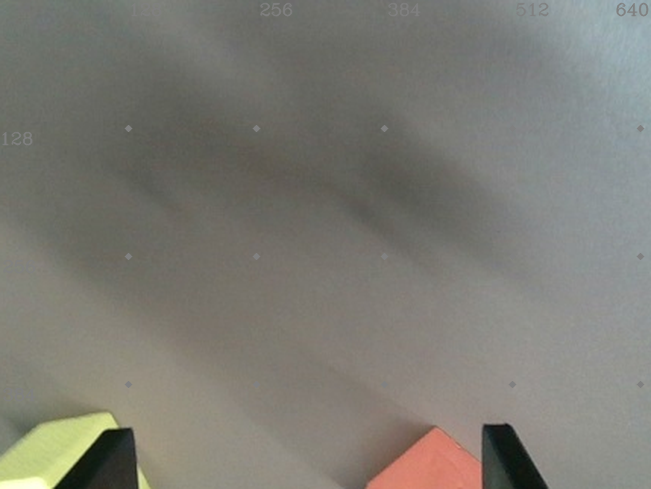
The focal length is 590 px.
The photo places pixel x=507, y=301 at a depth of 0.271 m.
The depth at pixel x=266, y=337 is 0.318 m.
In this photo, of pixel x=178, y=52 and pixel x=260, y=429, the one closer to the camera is pixel x=178, y=52.
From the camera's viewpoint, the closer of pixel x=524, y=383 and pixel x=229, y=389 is pixel x=524, y=383.
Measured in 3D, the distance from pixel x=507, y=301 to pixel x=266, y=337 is 0.127 m.
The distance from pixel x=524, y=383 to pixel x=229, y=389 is 0.161 m.
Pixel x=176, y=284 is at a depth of 0.322 m.
